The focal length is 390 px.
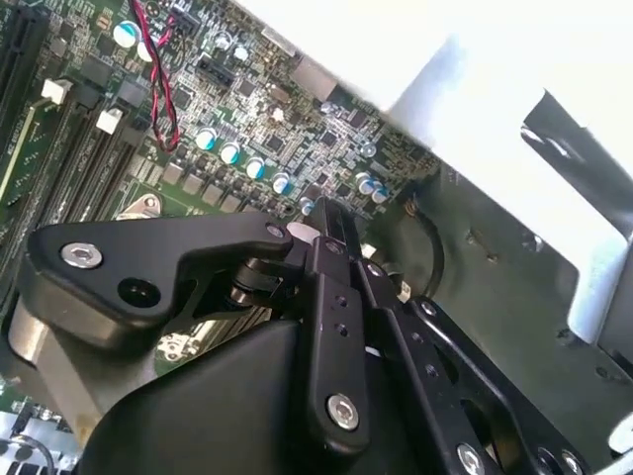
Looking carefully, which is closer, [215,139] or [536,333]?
[536,333]

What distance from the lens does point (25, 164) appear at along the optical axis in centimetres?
15.7

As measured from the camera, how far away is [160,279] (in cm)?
7.3

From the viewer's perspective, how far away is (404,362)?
8.3cm

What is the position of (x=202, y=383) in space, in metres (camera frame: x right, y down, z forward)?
(-0.019, 0.024, 0.064)

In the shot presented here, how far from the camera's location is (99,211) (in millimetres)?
192

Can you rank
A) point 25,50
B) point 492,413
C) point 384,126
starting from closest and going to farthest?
point 492,413
point 25,50
point 384,126

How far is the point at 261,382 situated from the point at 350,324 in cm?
2.5

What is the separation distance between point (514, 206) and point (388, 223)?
16.0 cm

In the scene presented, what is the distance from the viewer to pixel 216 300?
10.3 cm

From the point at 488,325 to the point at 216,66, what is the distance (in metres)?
0.152

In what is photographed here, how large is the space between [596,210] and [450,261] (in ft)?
0.361

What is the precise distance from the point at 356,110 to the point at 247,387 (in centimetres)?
15.0

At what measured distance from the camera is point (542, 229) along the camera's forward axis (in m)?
0.068

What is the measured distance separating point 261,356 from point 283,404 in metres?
0.011

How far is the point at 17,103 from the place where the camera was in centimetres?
16.3

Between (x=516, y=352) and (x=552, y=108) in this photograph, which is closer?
(x=552, y=108)

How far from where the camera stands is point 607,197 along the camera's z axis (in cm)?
7.2

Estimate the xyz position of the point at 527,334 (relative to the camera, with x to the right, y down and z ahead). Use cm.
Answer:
(7.1, 3.3, 13.1)

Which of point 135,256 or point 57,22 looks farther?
point 57,22

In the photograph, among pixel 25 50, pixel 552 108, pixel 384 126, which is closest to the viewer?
pixel 552 108

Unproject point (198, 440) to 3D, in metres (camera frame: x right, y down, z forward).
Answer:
(-0.017, 0.029, 0.056)

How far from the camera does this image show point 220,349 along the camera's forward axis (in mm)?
74
